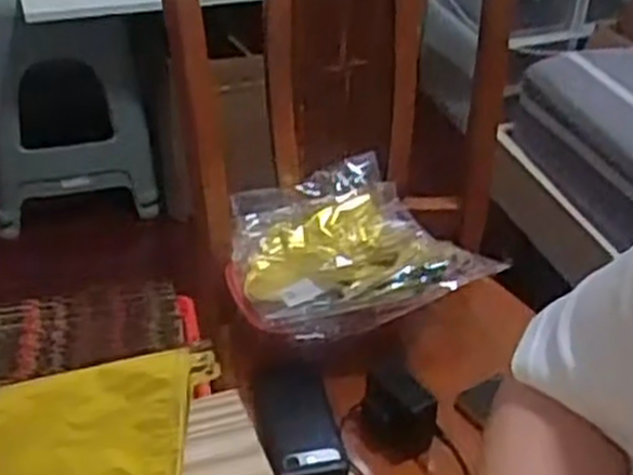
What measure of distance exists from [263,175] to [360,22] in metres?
1.282

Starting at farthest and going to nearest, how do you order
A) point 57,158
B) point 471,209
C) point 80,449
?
point 57,158
point 471,209
point 80,449

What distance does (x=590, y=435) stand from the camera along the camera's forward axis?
420 millimetres

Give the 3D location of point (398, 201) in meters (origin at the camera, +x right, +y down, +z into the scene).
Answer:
(0.113, -0.049, 1.201)

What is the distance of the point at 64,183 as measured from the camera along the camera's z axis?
6.509 feet

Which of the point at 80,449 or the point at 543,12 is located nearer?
the point at 80,449

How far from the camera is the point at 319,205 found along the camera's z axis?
1133 millimetres

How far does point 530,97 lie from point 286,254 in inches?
41.37

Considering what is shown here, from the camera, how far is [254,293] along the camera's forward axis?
3.284 feet

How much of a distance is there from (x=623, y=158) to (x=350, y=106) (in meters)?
1.058

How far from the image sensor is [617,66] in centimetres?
196.8

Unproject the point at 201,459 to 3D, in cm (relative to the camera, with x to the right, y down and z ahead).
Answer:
(-6.4, 12.5, 48.7)

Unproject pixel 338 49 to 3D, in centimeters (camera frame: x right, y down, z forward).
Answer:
(2.8, -24.4, 113.0)

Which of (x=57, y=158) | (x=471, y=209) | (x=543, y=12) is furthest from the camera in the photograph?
(x=543, y=12)

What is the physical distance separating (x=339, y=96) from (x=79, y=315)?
464mm

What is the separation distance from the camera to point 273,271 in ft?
3.392

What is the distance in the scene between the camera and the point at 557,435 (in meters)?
0.423

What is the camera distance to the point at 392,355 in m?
1.063

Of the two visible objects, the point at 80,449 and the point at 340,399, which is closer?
the point at 80,449

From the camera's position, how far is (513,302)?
3.566 feet

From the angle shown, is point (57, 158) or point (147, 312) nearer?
point (147, 312)

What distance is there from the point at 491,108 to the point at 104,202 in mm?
1168

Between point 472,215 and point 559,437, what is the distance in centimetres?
84.8
